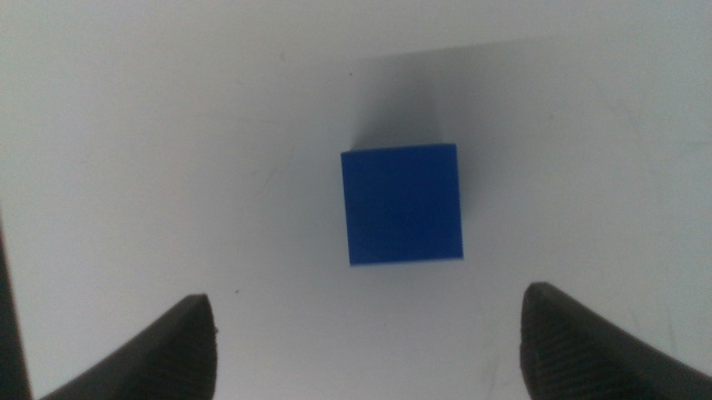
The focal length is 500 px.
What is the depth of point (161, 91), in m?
0.249
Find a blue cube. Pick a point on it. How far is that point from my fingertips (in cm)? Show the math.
Where the fingertips would meet: at (372, 331), depth ~ 11.9 cm
Blue cube: at (403, 206), depth ~ 19.9 cm
Ahead = object depth - fingertip depth = 19.9 - 11.9 = 8.0 cm
Right of the fingertips ~ 1.5 cm
Down from the fingertips ~ -2.9 cm
Straight-line distance = sqrt(ahead**2 + right**2 + down**2) = sqrt(8.0**2 + 1.5**2 + (-2.9)**2) = 8.6 cm
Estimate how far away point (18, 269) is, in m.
0.259
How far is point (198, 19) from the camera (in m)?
0.247
